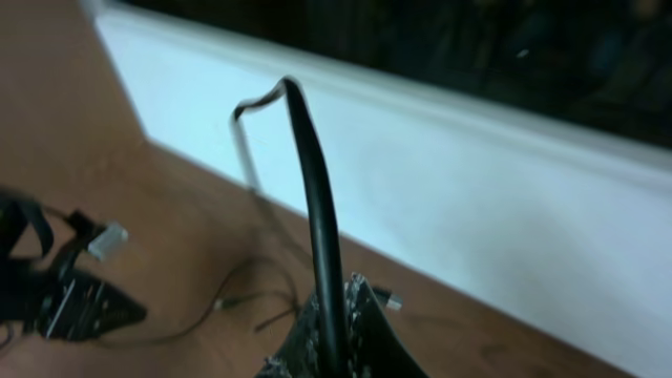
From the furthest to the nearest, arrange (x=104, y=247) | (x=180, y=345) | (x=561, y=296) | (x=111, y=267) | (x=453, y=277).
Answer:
(x=111, y=267), (x=453, y=277), (x=180, y=345), (x=561, y=296), (x=104, y=247)

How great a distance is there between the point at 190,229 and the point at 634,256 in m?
0.830

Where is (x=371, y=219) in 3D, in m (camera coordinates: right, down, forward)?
(0.079, 0.067, 0.705)

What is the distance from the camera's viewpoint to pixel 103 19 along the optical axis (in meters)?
0.787

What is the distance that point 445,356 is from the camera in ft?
1.959

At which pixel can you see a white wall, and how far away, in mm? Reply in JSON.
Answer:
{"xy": [473, 179], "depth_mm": 513}

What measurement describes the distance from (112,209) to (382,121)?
740mm

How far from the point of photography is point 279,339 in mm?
624

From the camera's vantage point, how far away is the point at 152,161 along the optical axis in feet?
3.281

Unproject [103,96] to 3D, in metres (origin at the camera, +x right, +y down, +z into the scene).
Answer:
(-0.607, -0.242, 0.893)

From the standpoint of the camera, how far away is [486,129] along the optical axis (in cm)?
45.6

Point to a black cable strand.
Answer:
[316, 211]

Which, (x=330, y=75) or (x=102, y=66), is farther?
(x=102, y=66)

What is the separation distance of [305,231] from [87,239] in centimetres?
45.6

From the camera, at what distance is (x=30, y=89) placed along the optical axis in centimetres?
75.9

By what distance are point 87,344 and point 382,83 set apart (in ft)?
2.312

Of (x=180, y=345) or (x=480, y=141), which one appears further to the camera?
(x=180, y=345)

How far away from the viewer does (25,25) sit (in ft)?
2.342

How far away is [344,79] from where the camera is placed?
0.537m
